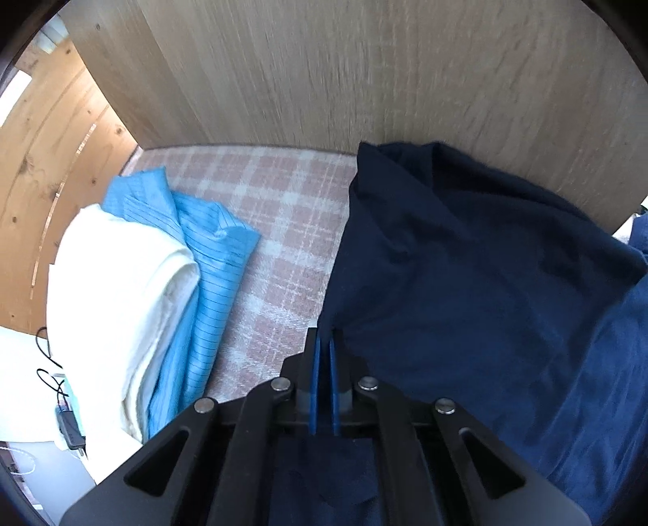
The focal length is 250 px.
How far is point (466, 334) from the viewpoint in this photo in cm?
14.4

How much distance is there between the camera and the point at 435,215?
155 mm

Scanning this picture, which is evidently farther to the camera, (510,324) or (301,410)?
(510,324)

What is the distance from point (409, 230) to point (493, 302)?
81mm

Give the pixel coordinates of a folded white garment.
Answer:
[118,299]

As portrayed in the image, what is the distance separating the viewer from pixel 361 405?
66 mm

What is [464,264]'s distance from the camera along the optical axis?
0.155m

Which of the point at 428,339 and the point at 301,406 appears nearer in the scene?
the point at 301,406

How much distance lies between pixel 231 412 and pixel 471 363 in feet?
0.484

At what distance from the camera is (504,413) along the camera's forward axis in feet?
0.385

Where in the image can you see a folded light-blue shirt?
(211, 259)

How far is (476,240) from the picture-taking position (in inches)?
6.06

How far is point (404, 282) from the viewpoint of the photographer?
157mm

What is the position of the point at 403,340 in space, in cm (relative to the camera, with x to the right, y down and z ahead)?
(5.1, 4.5, 15.1)

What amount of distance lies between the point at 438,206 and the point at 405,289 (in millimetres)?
62

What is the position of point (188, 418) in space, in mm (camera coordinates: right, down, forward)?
(-37, 41, 52)

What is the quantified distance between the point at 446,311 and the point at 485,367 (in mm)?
50

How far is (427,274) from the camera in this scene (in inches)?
6.22

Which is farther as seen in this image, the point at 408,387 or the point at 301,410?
the point at 408,387
